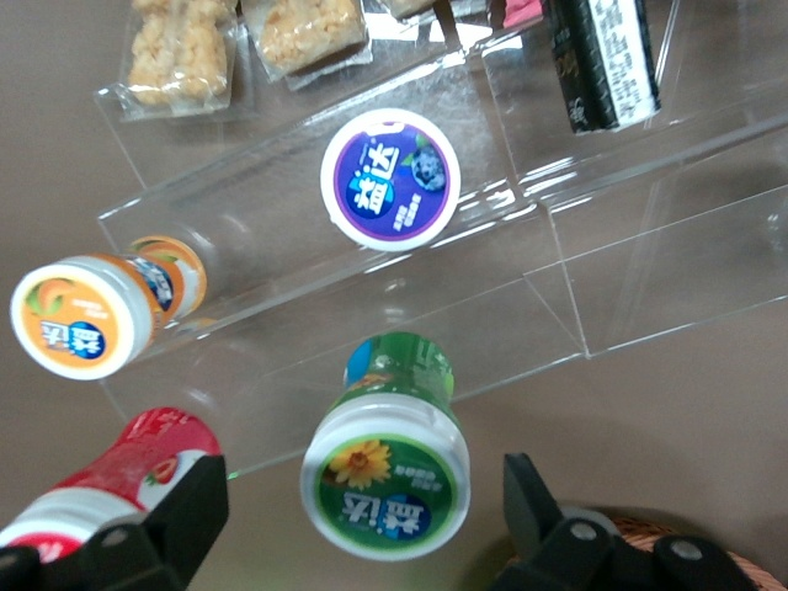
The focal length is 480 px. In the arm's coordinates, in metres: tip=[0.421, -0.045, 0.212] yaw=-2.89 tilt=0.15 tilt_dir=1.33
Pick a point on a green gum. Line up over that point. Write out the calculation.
Green gum: pixel (387, 475)
Spot straight below the gripper: (369, 459)
Error right in the image ~ 0.007 m
Error up in the image ~ -0.002 m
Image right, in the arm's axes = (cos(yaw), sin(yaw)) = (cos(-2.89), sin(-2.89)) = (-0.969, -0.249)
Image up, in the arm's axes = (-sin(yaw), cos(yaw)) = (0.249, -0.969)
Move = error right * image right + error up * image up = 0.007 * (-0.969, -0.249) + (-0.002) * (0.249, -0.969) = (-0.007, 0.000) m
Target = tip + move = (0.421, -0.045) + (-0.007, 0.000) = (0.414, -0.045) m
Length of the move = sqrt((-0.007)**2 + 0.000**2) = 0.007 m
Lined up already (within 0.02 m)? 0.007 < 0.02, so yes
